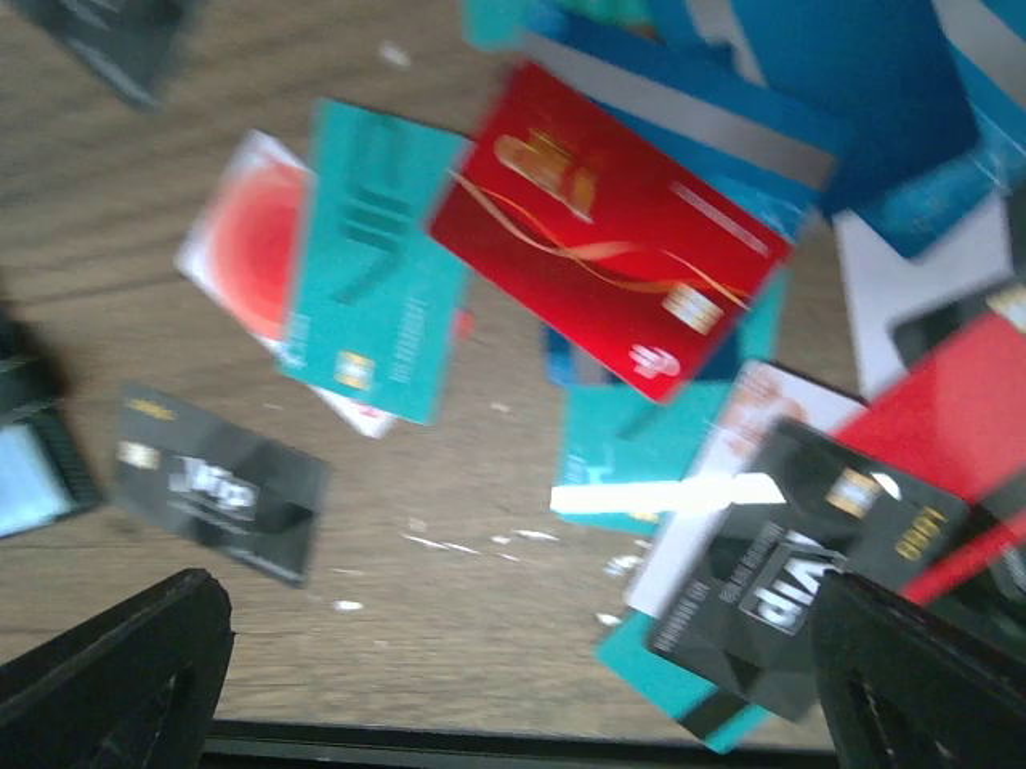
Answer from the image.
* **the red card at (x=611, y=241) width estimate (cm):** 5.3
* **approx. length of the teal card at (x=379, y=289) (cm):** 8.5
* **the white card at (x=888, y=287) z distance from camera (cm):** 15.8
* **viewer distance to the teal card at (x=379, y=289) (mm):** 190
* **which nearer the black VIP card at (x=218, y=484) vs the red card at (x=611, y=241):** red card
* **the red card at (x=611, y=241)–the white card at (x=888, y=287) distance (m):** 0.071
